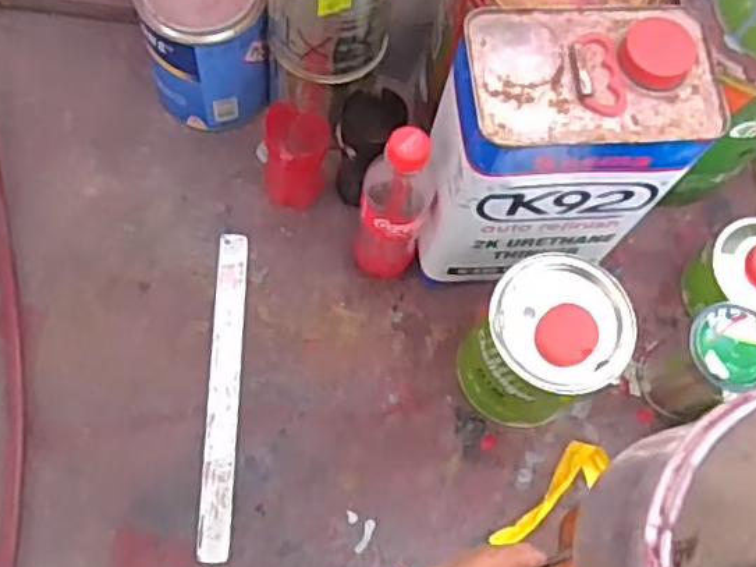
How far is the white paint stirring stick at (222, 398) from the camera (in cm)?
69.1
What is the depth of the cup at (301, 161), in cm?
71.6
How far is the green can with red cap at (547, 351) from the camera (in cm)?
65.4
